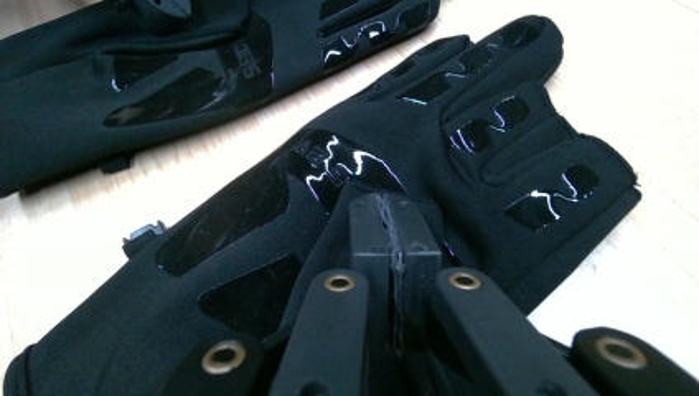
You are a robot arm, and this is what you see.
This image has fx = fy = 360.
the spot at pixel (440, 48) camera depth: 16.6cm
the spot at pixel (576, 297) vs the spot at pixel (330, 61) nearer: The spot at pixel (576, 297)
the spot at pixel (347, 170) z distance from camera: 11.6cm
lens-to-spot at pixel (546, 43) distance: 15.2cm
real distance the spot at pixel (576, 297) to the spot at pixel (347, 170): 7.4cm
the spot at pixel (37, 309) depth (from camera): 12.6cm
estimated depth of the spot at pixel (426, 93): 15.0cm
